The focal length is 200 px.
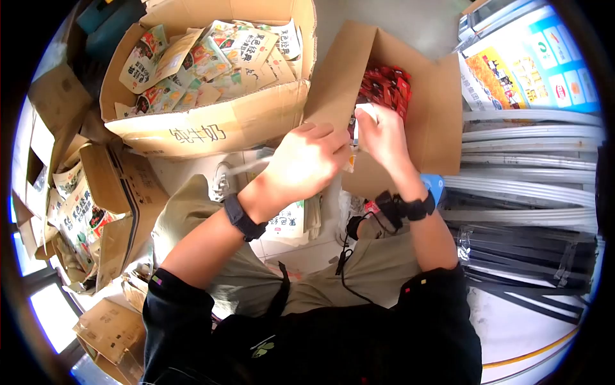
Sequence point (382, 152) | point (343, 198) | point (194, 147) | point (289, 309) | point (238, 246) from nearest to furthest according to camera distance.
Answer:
point (238, 246)
point (382, 152)
point (289, 309)
point (194, 147)
point (343, 198)

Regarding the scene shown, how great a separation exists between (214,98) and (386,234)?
619mm

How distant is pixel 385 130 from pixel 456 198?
1.007 metres

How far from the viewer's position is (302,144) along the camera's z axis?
22.3cm

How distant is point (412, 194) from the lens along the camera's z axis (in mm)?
271

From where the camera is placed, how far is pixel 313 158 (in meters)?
0.219

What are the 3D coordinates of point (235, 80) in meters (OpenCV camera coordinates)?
(-0.237, -0.344, 0.514)

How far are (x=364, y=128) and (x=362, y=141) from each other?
2.3cm

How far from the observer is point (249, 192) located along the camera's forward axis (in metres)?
0.234

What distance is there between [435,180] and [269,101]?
77.9cm

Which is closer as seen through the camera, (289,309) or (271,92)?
(271,92)

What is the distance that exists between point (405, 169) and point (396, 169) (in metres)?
0.015

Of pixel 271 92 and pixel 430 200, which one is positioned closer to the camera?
pixel 430 200

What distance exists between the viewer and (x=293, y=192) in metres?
0.238

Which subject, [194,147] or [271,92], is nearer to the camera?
[271,92]

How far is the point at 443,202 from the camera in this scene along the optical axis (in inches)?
37.48

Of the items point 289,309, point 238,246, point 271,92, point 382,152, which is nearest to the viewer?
point 238,246

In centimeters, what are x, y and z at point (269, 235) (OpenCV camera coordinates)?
(-16.5, 17.7, 75.4)

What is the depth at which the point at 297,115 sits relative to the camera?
486mm

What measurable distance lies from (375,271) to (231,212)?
35.8cm

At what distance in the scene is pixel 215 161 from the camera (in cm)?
75.4

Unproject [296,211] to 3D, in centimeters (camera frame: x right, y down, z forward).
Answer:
(-5.5, 7.4, 72.8)

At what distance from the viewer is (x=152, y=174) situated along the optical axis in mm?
633
